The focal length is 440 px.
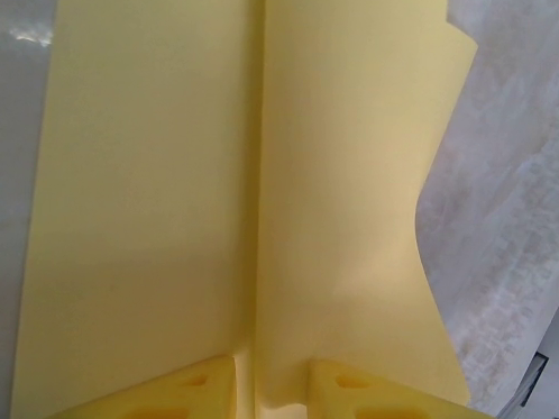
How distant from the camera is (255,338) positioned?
0.093m

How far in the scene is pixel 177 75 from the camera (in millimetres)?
60

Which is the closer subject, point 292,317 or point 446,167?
point 292,317

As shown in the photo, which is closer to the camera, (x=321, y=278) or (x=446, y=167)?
(x=321, y=278)

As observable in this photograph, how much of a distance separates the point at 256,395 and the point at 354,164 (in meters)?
0.055

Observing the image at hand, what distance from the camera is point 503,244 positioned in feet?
0.675

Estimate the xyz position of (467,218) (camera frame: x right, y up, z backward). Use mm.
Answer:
(67, -3, -159)

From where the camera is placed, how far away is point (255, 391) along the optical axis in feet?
0.318

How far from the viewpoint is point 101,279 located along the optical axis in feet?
0.207

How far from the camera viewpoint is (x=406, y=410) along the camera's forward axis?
0.070m

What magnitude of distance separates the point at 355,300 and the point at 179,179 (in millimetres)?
60

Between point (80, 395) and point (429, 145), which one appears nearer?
point (80, 395)

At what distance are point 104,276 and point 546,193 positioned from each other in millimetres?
229

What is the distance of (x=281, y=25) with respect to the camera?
0.070m

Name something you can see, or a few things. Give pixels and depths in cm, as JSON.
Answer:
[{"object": "paper", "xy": [344, 170], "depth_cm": 9.1}]

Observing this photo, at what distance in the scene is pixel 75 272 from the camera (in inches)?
2.35

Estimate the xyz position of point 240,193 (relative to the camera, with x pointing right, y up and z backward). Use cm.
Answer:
(-0.7, 0.3, -7.7)

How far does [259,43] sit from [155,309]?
0.046 metres
